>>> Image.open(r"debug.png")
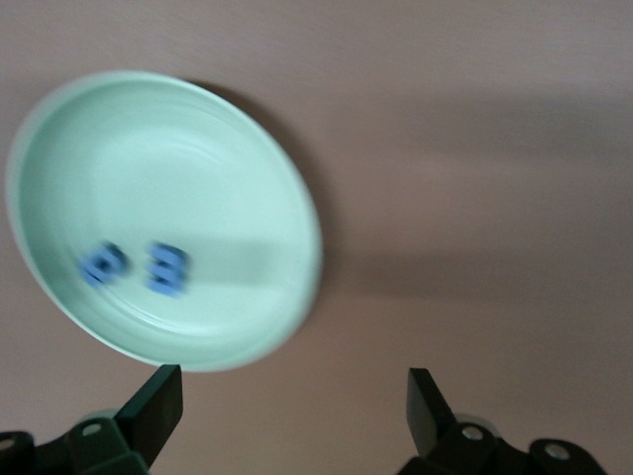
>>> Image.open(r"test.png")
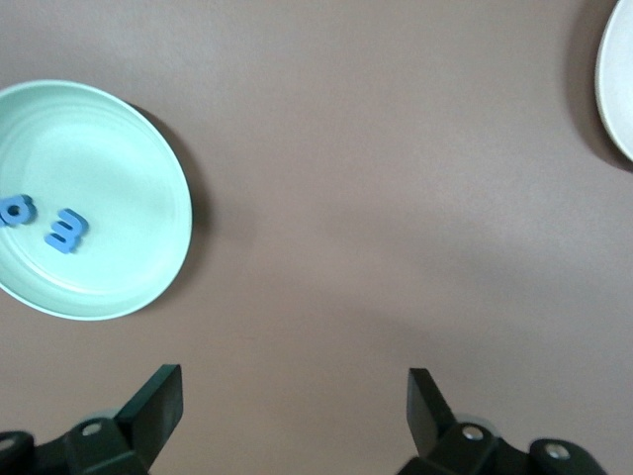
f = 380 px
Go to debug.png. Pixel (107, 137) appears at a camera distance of 23.9 cm.
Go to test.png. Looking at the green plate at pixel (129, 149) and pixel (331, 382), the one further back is pixel (331, 382).
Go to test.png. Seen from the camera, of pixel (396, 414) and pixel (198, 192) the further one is pixel (396, 414).
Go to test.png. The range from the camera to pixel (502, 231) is 35.1 cm.
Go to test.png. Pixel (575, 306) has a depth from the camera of 37.1 cm.
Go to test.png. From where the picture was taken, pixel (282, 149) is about 33.1 cm away.
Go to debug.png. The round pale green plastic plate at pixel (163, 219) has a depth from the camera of 25.9 cm.
